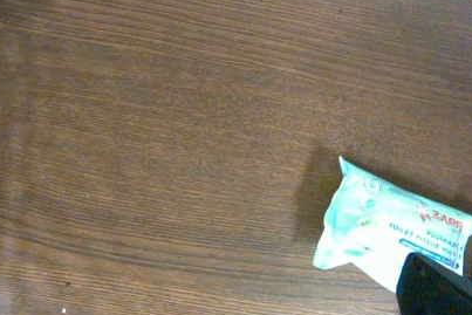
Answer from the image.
fingertips to the packet located at (387, 224), forward component along the approach axis only?
A. 145mm
B. 65mm
C. 97mm
Answer:
A
If I wanted my jaws lined up with the packet located at (387, 224), how far would I slide sideways?
A. 140mm to the left
B. 140mm to the right
Answer:
B
